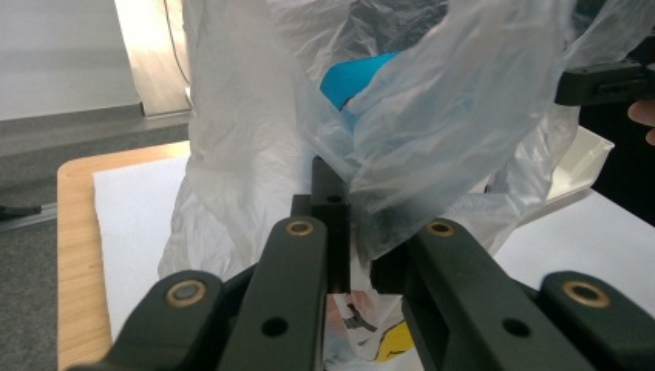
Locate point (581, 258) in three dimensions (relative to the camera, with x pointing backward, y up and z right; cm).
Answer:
(-45.0, -9.9, 34.4)

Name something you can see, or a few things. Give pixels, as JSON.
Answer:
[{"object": "film", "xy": [255, 155]}, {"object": "pack", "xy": [356, 76]}]

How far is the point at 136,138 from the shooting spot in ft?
4.972

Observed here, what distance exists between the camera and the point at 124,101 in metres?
1.585

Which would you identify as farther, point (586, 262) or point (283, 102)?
point (586, 262)

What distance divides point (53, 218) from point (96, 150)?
1.321 feet

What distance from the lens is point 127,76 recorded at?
1.529m

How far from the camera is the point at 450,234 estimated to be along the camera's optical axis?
0.255ft

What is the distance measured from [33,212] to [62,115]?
57.7 centimetres

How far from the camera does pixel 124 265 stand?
343 mm

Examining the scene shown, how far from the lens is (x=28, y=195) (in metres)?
1.177

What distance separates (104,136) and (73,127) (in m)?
0.154

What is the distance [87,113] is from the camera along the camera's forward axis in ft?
4.969

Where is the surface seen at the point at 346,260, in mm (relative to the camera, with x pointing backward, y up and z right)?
(-88, -20, 5)

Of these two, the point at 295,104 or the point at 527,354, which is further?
the point at 295,104

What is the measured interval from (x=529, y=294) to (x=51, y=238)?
1.358 metres

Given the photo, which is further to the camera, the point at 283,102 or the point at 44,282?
the point at 44,282

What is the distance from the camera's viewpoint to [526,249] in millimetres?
446
